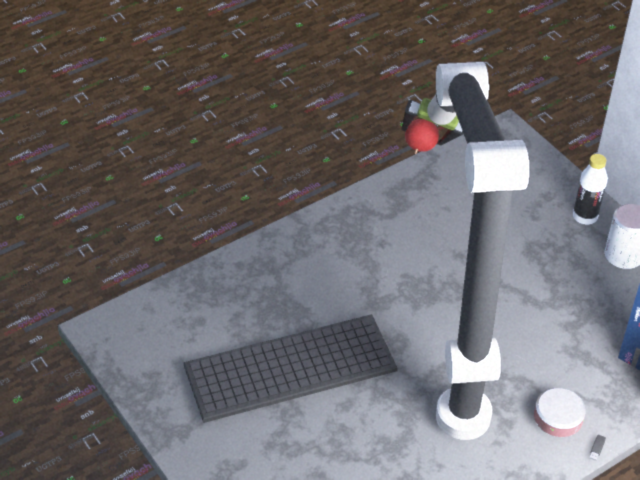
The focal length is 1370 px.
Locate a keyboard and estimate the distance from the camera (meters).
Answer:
[288, 368], 2.421 meters

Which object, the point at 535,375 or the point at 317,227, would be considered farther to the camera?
the point at 317,227

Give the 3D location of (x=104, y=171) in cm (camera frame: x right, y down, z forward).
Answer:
(-63.8, -20.3, 405.0)

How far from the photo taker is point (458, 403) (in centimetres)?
230.6

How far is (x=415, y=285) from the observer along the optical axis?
258.0 cm

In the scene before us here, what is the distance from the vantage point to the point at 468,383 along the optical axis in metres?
2.257

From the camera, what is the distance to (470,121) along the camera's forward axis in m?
2.104

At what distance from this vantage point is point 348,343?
2465 mm

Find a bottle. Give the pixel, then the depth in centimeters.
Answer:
(591, 191), 262.8 centimeters

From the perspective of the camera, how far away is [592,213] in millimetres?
2673

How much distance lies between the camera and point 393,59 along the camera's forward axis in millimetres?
4421

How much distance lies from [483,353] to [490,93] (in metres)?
2.224

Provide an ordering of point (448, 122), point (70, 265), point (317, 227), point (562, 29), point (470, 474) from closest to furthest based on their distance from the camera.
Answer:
point (470, 474)
point (448, 122)
point (317, 227)
point (70, 265)
point (562, 29)

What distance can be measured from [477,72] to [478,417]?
587 millimetres

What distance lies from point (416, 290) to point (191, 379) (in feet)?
1.526

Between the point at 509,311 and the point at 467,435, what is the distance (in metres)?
0.306

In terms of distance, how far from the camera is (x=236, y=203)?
156.33 inches

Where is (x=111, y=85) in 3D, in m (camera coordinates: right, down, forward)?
(-0.657, -0.487, 4.310)
